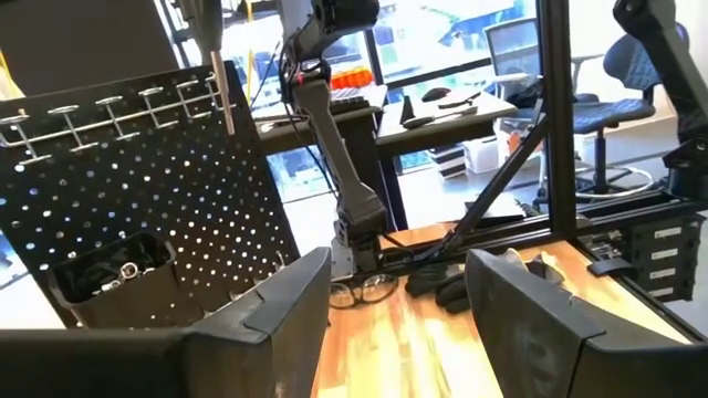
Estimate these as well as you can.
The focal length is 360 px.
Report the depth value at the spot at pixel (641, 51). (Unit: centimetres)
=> The spot at pixel (641, 51) sits about 181.7 centimetres away.
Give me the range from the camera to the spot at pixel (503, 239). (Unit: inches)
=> The camera is 26.5 inches from the spot at pixel (503, 239).
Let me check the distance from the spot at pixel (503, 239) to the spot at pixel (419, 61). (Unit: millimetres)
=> Estimated: 2716 millimetres.
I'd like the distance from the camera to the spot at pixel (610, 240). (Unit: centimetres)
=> It's roughly 65.1 centimetres from the lens.
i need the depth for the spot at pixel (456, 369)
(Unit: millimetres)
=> About 452 millimetres from the camera.
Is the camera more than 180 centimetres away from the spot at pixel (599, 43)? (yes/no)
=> yes
